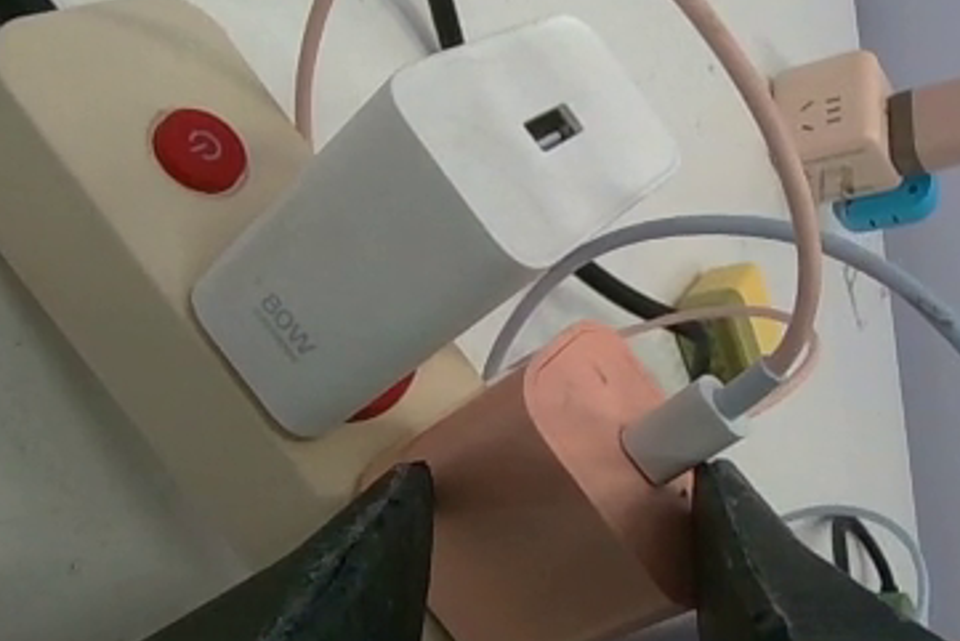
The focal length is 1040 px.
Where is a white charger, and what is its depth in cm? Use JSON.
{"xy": [509, 144], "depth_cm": 13.0}
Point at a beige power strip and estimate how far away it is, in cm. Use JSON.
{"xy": [43, 142], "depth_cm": 15.4}
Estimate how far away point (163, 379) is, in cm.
16.3
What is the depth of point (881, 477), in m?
0.641
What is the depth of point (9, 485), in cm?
17.5
